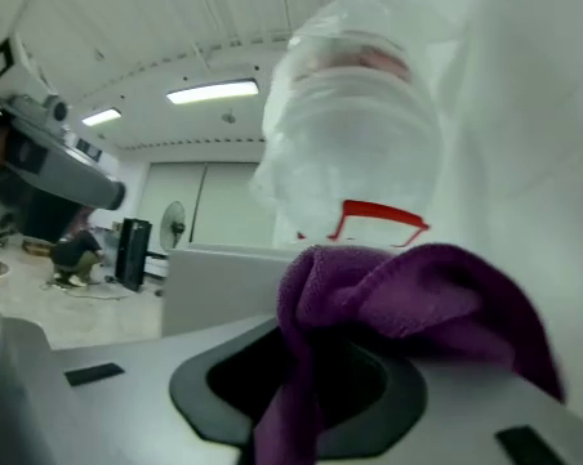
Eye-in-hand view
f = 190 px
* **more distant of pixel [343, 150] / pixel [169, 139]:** Pixel [169, 139]
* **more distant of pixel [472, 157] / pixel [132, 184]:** Pixel [132, 184]
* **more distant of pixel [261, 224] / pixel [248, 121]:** Pixel [261, 224]
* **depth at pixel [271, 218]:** 3.61m
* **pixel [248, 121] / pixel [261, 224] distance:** 1.86m
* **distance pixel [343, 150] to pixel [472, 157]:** 0.27m
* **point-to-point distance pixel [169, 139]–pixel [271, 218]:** 3.00m
